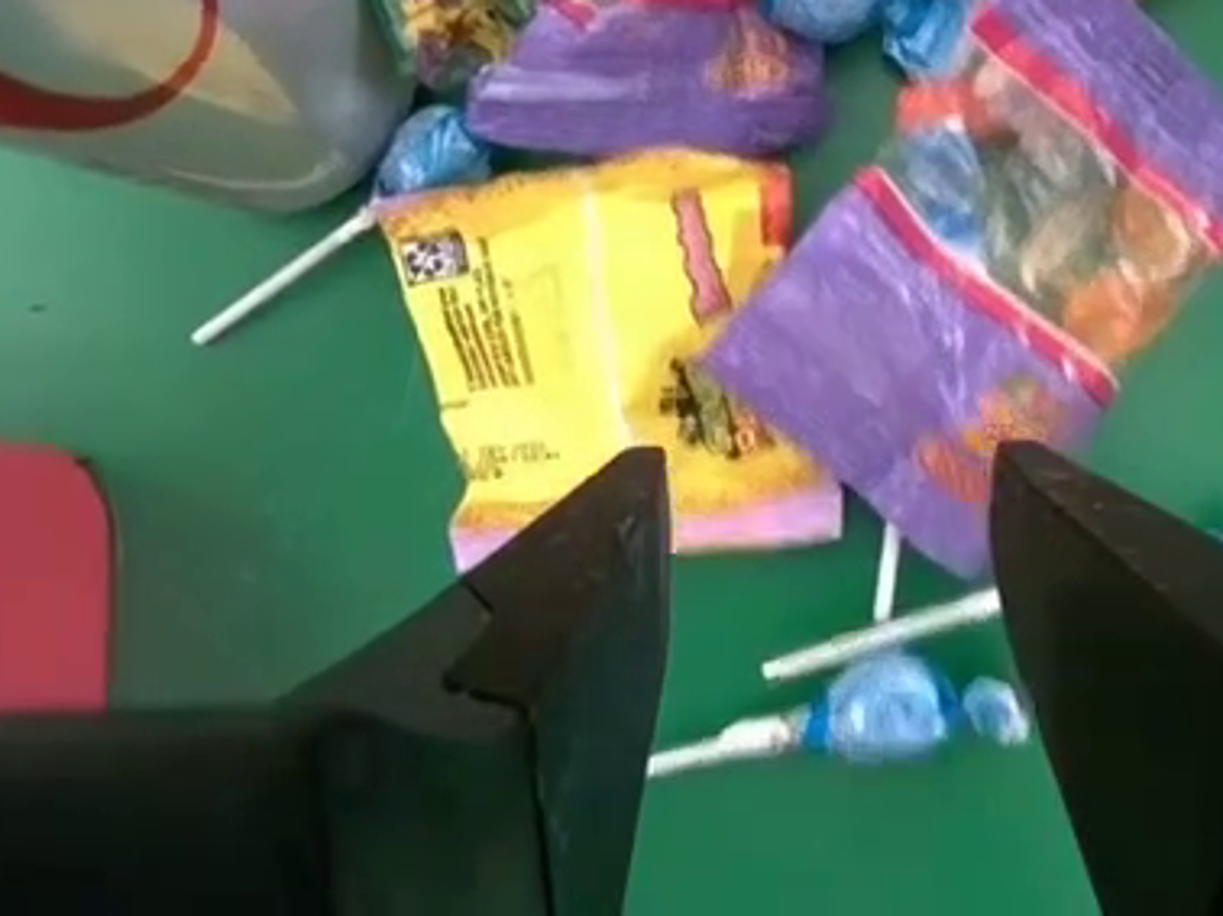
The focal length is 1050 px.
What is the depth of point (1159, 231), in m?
0.19
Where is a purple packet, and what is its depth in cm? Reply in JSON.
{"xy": [1075, 176], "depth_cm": 18.6}
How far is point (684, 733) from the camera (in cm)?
20.7
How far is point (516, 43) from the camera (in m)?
0.19
